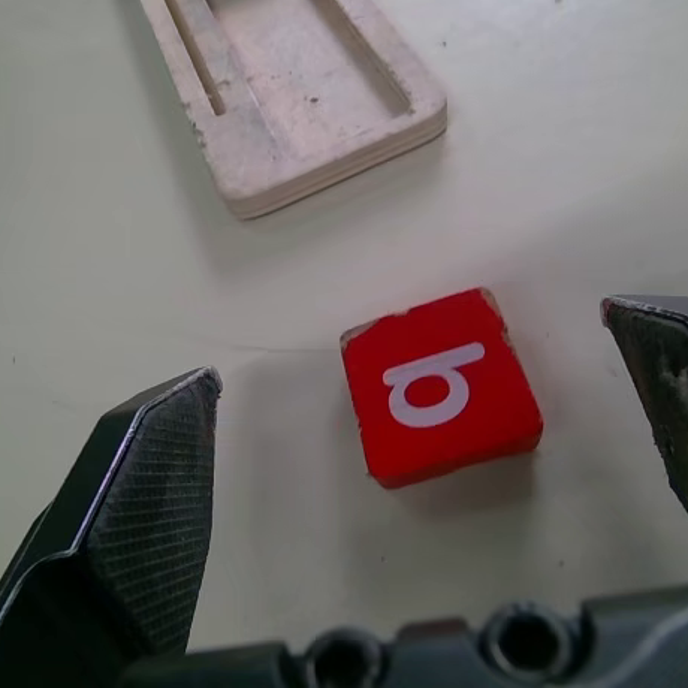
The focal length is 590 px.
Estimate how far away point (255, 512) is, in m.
0.110
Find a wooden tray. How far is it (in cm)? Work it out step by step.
Location: (301, 90)
Edges: (181, 99), (383, 16)
Size in pixels = √((383 - 181)² + (99 - 16)²) = 218 px
Physical size ≈ 5.8 cm
Distance = focal length × physical size / size in pixels = 590 × 5.8 / 218 = 15.7 cm
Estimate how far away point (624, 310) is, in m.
0.091
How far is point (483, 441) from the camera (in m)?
0.098
